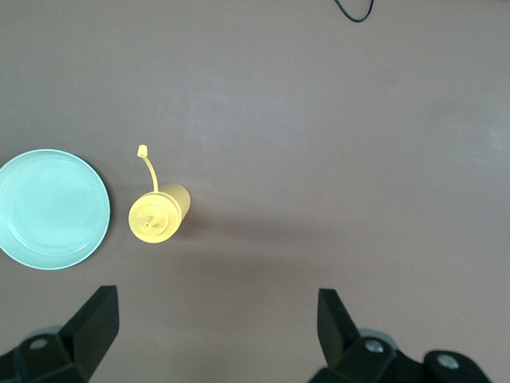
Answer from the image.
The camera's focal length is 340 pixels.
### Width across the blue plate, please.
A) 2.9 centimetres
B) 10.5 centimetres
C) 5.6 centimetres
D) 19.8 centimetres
D

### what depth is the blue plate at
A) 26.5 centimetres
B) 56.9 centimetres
B

